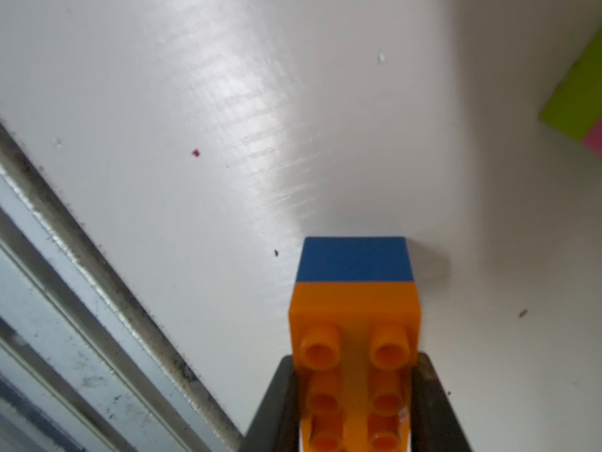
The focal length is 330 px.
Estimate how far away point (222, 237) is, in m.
0.10
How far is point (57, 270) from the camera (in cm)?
10.5
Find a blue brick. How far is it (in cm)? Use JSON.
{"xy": [356, 259], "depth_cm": 9.7}
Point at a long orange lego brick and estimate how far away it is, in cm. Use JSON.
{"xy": [356, 386], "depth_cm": 8.7}
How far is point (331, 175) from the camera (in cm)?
9.7
